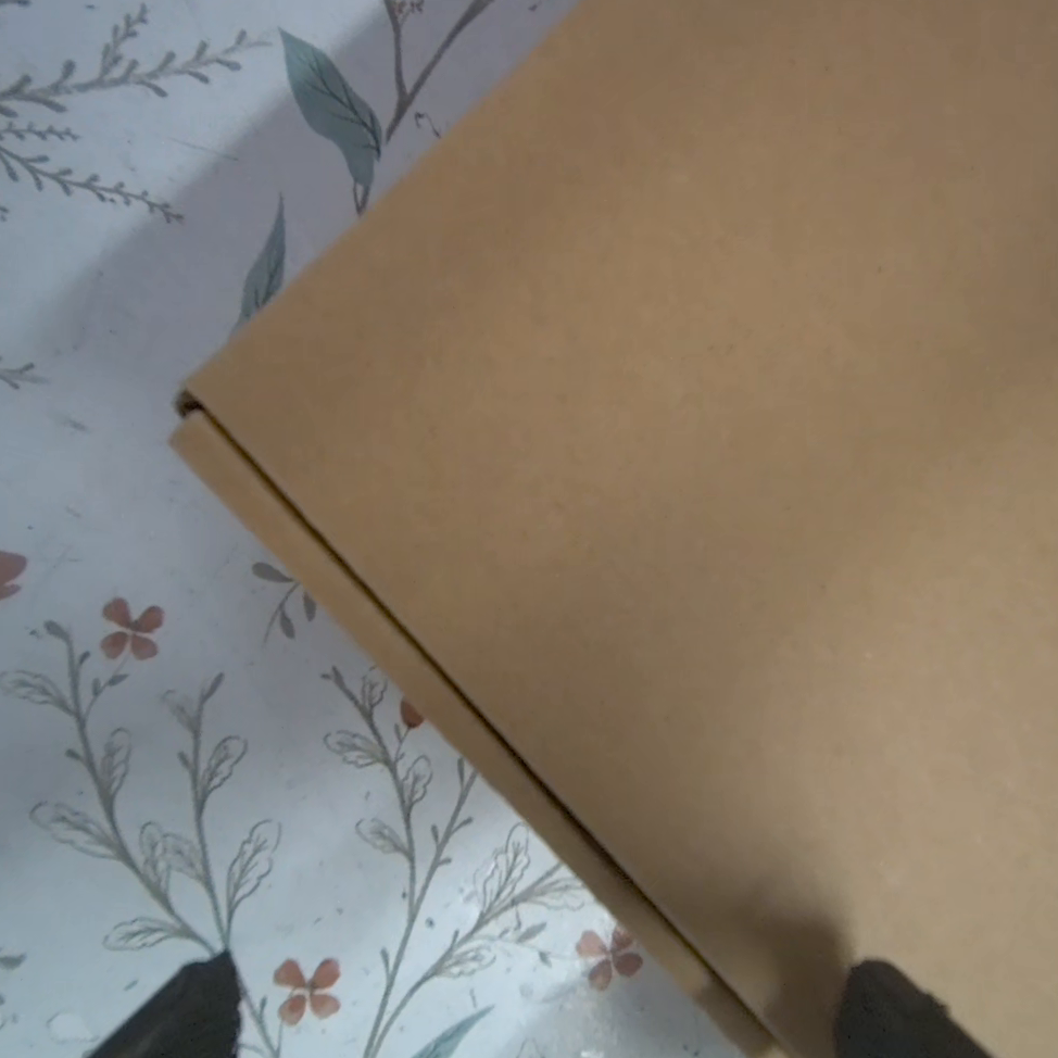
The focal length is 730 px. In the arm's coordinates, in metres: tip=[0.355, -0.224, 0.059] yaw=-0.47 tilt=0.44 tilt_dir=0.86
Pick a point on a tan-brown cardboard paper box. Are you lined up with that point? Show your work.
Tan-brown cardboard paper box: at (906, 290)
Going straight down, the gripper lands at: (520, 839)
Offset right in the image ≈ 0.053 m
Offset up in the image ≈ 0.088 m
Image right, in the arm's axes = (cos(yaw), sin(yaw)) = (cos(-0.47), sin(-0.47)) = (0.892, -0.453)
Image up, in the arm's axes = (-sin(yaw), cos(yaw)) = (0.453, 0.892)
Move = offset right * image right + offset up * image up = 0.053 * (0.892, -0.453) + 0.088 * (0.453, 0.892) = (0.087, 0.054) m
Target = tip + move = (0.355, -0.224) + (0.087, 0.054) = (0.442, -0.170) m
Length of the move = sqrt(0.087^2 + 0.054^2) = 0.102 m
Lined up (within 0.02 m)? 0.102 >= 0.02, so no
